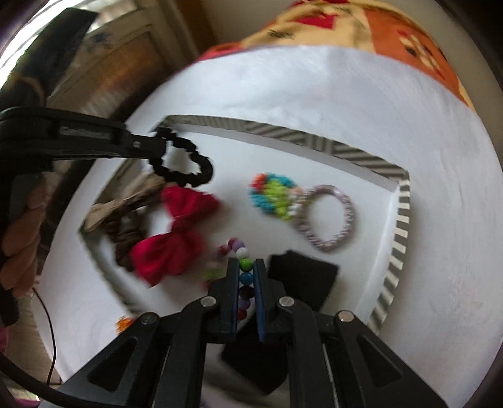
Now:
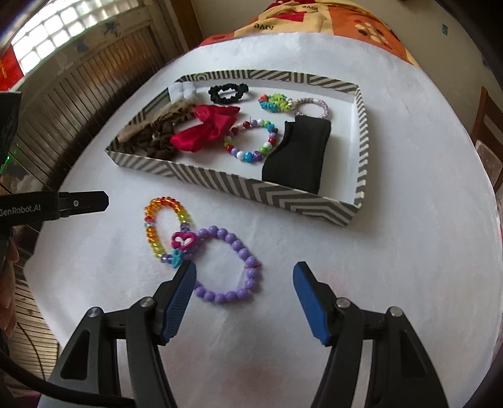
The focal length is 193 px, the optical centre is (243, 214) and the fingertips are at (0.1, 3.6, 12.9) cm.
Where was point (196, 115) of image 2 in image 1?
[166, 205]
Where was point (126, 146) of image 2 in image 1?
[96, 232]
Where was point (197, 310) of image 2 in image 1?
out of view
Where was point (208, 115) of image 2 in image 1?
[181, 209]
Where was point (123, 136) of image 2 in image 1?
[89, 223]
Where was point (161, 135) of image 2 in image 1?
[126, 233]
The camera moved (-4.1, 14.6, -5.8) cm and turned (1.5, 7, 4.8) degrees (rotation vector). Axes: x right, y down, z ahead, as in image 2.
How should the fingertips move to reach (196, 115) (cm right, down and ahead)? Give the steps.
In image 1: (166, 205)
Lens distortion: too large to triangulate
Depth by eye ≈ 24.9 cm
Right of the camera ≈ -6.9 cm
Down from the camera ≈ -14.4 cm
Offset = (right, down, depth) − fingertips = (-6.9, -14.4, 24.9) − (0.1, 3.6, 12.9) = (-7.0, -18.0, 12.0) cm
Is that point where the fingertips would close? no
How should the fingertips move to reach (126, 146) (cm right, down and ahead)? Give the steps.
In image 1: (96, 232)
Lens distortion: too large to triangulate
Depth by eye ≈ 24.4 cm
Right of the camera ≈ -17.9 cm
Down from the camera ≈ -10.6 cm
Offset = (right, down, depth) − fingertips = (-17.9, -10.6, 24.4) − (0.1, 3.6, 12.9) = (-18.0, -14.2, 11.5) cm
Is that point where the fingertips would close? no
